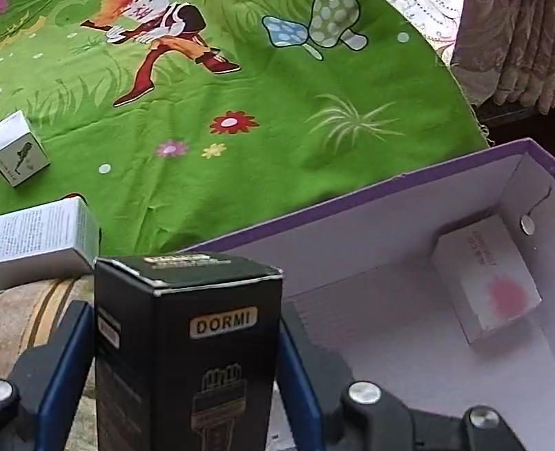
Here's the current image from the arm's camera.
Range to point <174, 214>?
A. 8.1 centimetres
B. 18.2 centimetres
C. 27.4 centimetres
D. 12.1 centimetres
C. 27.4 centimetres
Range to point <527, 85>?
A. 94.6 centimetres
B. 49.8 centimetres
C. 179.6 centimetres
A. 94.6 centimetres
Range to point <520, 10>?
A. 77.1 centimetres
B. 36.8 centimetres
A. 77.1 centimetres
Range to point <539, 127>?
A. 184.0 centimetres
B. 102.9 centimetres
B. 102.9 centimetres
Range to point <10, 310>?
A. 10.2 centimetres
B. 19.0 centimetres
B. 19.0 centimetres
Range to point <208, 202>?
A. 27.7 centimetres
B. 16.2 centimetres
A. 27.7 centimetres
